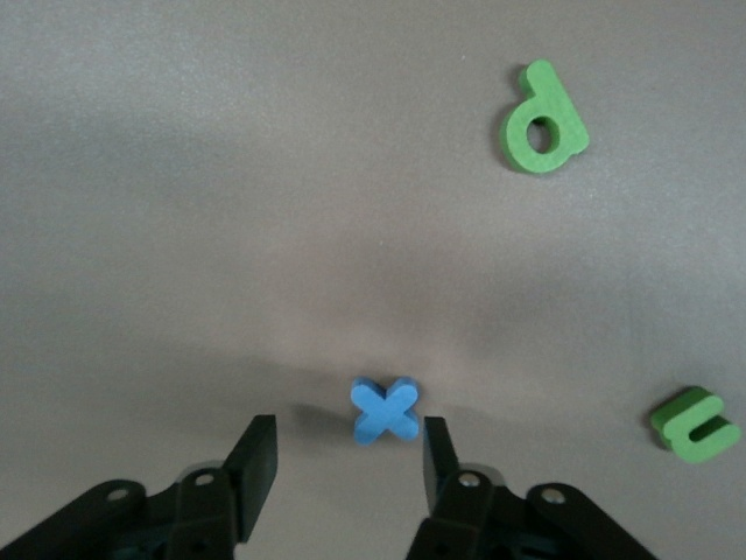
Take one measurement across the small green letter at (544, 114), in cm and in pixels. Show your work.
Physical size ≈ 2.4 cm
Endpoints: (500, 138), (570, 101)
Apparent size = √((570 - 500)² + (138 - 101)²) = 79 px
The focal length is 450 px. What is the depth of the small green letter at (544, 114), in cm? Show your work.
Distance from the camera = focal length · physical size / apparent size = 450 · 2.4 / 79 = 13.7 cm
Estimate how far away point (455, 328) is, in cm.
16.5
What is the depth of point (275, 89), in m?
0.146
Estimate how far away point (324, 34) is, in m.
0.143
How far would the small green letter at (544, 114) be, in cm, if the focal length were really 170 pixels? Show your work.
Distance from the camera = focal length · physical size / apparent size = 170 · 2.4 / 79 = 5.2 cm
